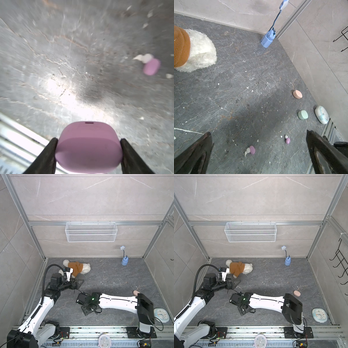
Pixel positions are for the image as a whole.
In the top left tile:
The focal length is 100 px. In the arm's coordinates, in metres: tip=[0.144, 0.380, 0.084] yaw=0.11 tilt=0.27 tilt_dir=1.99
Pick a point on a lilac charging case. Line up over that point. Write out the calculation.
Lilac charging case: at (88, 150)
Going straight down, the gripper lands at: (88, 142)
Gap right in the picture: about 0.001 m
Gap up in the picture: about 0.002 m
Picture right, in the arm's axes = (cos(yaw), sin(yaw)) = (cos(0.11), sin(0.11)) = (0.994, 0.110)
Picture up, in the arm's axes = (-sin(yaw), cos(yaw)) = (-0.110, 0.994)
Move = gap right * picture right + gap up * picture up = 0.001 * (0.994, 0.110) + 0.002 * (-0.110, 0.994) = (0.001, 0.002) m
Target = tip + move = (0.144, 0.380) + (0.001, 0.002) = (0.145, 0.382) m
Distance to move = sqrt(0.001^2 + 0.002^2) = 0.002 m
Already lined up (within 0.02 m)? 0.002 < 0.02, so yes
